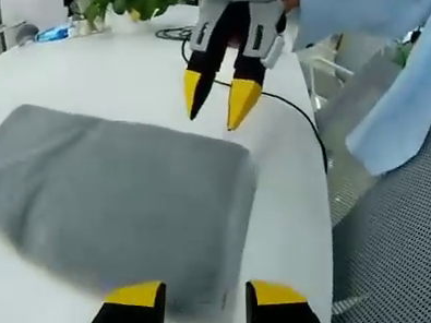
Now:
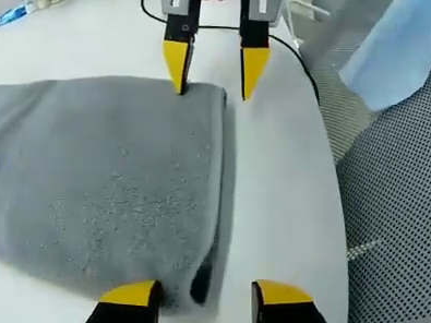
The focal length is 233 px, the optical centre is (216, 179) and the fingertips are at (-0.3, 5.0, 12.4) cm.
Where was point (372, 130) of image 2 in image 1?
[370, 195]
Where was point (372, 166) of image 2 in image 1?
[367, 227]
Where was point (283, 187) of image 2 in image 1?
[286, 238]
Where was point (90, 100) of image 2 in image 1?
[129, 142]
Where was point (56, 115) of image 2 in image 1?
[99, 149]
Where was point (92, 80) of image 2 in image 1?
[132, 125]
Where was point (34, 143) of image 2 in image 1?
[78, 170]
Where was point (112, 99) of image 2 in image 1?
[150, 144]
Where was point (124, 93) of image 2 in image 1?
[161, 140]
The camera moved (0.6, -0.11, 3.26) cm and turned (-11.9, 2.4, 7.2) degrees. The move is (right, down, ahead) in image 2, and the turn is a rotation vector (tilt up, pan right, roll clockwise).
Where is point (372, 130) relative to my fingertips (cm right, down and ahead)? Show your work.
Match in image 1: (370, 195)
Lens distortion: too large to triangulate
Depth ≈ 19.4 cm
Right of the camera ≈ 16.0 cm
Down from the camera ≈ -5.0 cm
Offset = (right, down, depth) - fingertips = (16.0, -5.0, 19.4) - (-0.3, 5.0, 12.4) = (16.3, -10.0, 7.0) cm
Is that point where the fingertips would close? no
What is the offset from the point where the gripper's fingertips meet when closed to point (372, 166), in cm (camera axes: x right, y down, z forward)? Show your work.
Match in image 1: (367, 227)
Lens distortion: too large to triangulate
Depth ≈ 18.3 cm
Right of the camera ≈ 14.8 cm
Down from the camera ≈ -1.2 cm
Offset = (right, down, depth) - fingertips = (14.8, -1.2, 18.3) - (-0.3, 5.0, 12.4) = (15.1, -6.2, 5.9) cm
Is that point where the fingertips would close? no
